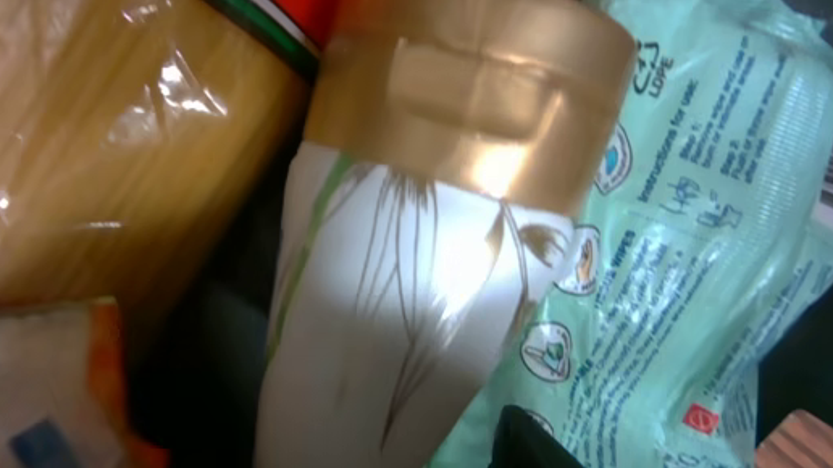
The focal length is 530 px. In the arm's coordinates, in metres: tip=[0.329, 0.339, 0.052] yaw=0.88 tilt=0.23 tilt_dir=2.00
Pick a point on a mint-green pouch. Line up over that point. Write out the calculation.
Mint-green pouch: at (724, 226)
Where the gripper would land: (354, 435)
Offset right in the picture ≈ 0.067 m
Offset up in the picture ≈ 0.037 m
Picture right, in the arm's axes = (cos(yaw), sin(yaw)) = (cos(0.88), sin(0.88)) = (0.637, 0.771)
Picture up, in the arm's axes = (-sin(yaw), cos(yaw)) = (-0.771, 0.637)
Move = offset right · picture right + offset up · picture up = 0.067 · (0.637, 0.771) + 0.037 · (-0.771, 0.637) = (0.014, 0.075) m
Goal = tip + move = (0.329, 0.339) + (0.014, 0.075) = (0.343, 0.414) m
Distance to move = √(0.014² + 0.075²) = 0.076 m
Already lined up (within 0.02 m)? 0.076 ≥ 0.02, so no
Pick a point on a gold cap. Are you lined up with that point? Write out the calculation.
Gold cap: at (477, 68)
Where the gripper would land: (354, 435)
Offset right in the picture ≈ 0.014 m
Offset up in the picture ≈ 0.062 m
Picture right, in the arm's axes = (cos(yaw), sin(yaw)) = (cos(0.88), sin(0.88)) = (0.637, 0.771)
Picture up, in the arm's axes = (-sin(yaw), cos(yaw)) = (-0.771, 0.637)
Move = offset right · picture right + offset up · picture up = 0.014 · (0.637, 0.771) + 0.062 · (-0.771, 0.637) = (-0.039, 0.050) m
Goal = tip + move = (0.329, 0.339) + (-0.039, 0.050) = (0.290, 0.389) m
Distance to move = √((-0.039)² + 0.050²) = 0.063 m
Lined up (within 0.02 m)? 0.063 ≥ 0.02, so no
